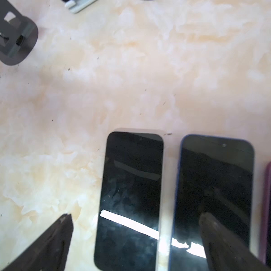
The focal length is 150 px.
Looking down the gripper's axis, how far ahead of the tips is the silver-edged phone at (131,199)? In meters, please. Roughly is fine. Around 0.06 m.
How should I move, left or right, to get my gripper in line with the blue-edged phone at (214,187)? Right.
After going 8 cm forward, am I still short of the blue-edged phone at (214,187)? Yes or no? No.
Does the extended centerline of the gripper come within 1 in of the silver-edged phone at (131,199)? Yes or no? No.
